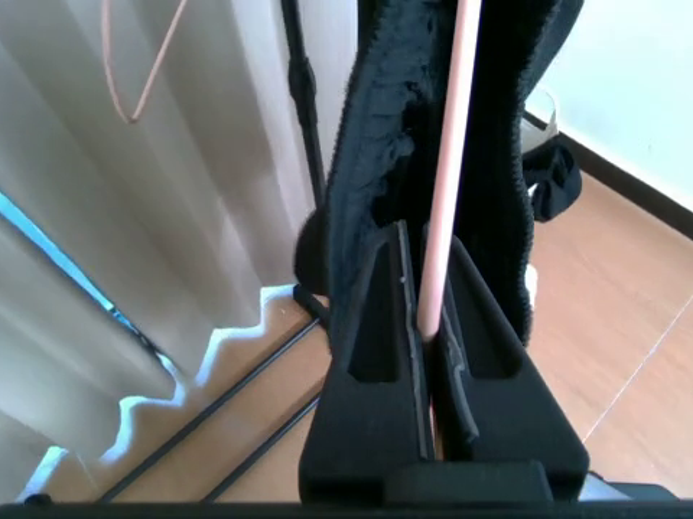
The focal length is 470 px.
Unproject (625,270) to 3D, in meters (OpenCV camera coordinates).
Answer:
(0.823, 0.032, 1.330)

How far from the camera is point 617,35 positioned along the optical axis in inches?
48.25

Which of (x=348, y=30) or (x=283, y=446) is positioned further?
(x=283, y=446)

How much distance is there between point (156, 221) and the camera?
0.908m

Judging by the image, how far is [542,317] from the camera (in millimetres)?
1259

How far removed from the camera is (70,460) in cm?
116.0

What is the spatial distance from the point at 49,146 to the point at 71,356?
1.605ft

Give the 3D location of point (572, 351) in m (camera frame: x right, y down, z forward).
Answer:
(0.594, 0.241, 1.199)

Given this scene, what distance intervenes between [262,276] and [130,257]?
16.77 inches

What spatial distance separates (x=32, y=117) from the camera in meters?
0.652

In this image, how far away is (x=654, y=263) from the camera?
133.5 cm

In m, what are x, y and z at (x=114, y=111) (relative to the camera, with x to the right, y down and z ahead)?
(-0.328, -0.211, 0.692)

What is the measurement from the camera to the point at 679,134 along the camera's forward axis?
1.242 m

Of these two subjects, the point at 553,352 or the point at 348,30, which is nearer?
the point at 348,30

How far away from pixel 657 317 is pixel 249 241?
3.642ft

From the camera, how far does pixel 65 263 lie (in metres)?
0.801

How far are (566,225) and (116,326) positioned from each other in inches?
49.76

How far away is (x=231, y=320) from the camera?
1.245 meters

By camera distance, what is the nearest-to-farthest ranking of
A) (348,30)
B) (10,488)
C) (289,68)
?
(289,68)
(348,30)
(10,488)

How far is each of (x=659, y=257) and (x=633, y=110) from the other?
44.2 centimetres

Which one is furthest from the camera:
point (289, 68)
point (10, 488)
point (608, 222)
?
point (608, 222)

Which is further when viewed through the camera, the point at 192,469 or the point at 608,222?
the point at 608,222

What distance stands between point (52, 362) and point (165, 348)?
20.7 centimetres
